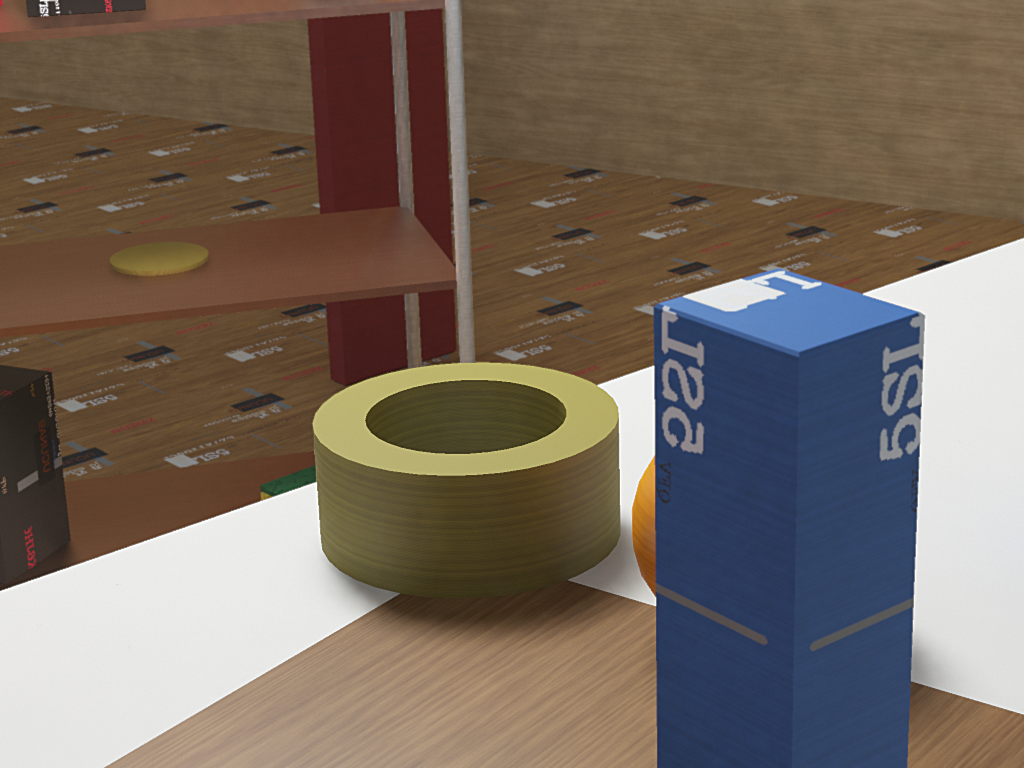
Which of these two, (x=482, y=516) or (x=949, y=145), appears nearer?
(x=482, y=516)

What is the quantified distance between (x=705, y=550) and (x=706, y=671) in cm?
3.1

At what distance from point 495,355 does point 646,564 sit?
233.1 centimetres

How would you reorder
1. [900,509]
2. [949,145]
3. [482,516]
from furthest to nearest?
[949,145]
[482,516]
[900,509]

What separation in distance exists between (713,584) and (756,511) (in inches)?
1.05

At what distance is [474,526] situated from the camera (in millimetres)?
756

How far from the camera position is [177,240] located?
1.930 metres

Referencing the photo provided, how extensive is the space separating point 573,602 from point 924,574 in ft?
0.423

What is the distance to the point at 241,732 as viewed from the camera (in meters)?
0.681

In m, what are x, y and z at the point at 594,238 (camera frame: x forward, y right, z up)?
(3.561, 0.138, 0.243)

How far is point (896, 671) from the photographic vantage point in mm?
501

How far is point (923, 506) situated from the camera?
32.65 inches

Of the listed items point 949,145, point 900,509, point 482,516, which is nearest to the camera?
point 900,509

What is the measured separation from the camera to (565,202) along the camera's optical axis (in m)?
3.772

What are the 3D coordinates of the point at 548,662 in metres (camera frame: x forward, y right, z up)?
(0.719, 0.012, -0.094)

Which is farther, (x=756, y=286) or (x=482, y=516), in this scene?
(x=482, y=516)

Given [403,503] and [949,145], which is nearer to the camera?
[403,503]

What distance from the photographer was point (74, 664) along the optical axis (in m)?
0.728

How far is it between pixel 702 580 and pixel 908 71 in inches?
126.75

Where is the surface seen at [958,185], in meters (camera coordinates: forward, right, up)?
(3.619, 0.759, 0.337)

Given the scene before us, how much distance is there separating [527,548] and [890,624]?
28.1 centimetres

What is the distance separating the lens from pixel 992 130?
11.670 ft

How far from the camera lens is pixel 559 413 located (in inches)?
32.16
